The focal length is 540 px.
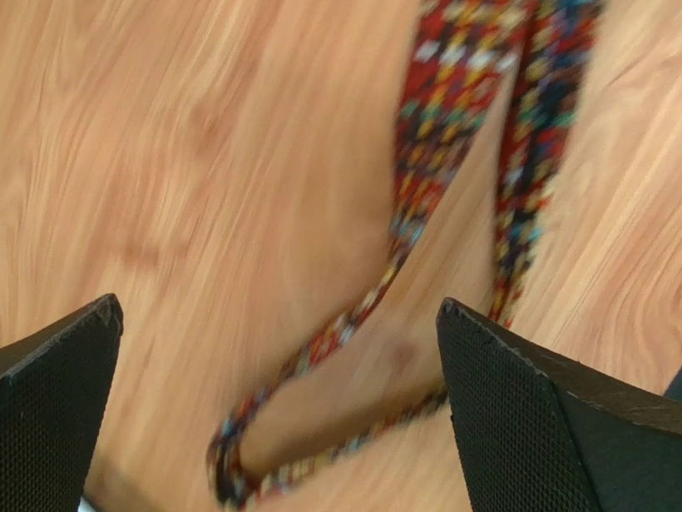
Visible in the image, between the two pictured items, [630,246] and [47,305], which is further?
[47,305]

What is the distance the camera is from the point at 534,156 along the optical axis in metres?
0.261

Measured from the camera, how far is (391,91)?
0.285 meters

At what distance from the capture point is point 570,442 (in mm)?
85

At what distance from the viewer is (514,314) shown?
0.286 m

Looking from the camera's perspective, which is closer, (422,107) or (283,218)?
(422,107)

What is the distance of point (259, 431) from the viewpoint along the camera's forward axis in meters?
0.323

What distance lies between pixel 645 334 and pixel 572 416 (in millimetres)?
224

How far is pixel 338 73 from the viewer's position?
0.947ft

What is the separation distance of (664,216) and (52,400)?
0.893ft

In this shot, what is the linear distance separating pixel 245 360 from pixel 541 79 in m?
0.216

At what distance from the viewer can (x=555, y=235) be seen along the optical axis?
0.280 metres

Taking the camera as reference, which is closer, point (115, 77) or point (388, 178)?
point (388, 178)

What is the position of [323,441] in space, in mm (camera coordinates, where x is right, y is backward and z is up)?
(-11, -316, -108)

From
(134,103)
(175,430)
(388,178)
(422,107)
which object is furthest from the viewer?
(175,430)

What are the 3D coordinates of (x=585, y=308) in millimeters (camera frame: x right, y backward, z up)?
(119, -282, -26)

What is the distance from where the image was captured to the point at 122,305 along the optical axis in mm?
330

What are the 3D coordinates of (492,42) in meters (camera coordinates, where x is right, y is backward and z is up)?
(0.070, -0.259, 0.100)

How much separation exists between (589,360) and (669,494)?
0.776 feet

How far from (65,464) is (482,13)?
0.253 meters

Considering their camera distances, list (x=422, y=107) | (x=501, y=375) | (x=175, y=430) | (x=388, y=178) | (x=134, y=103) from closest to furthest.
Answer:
(x=501, y=375), (x=422, y=107), (x=388, y=178), (x=134, y=103), (x=175, y=430)

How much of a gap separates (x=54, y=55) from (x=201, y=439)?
25.9cm

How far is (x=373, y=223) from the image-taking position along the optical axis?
29.5 centimetres
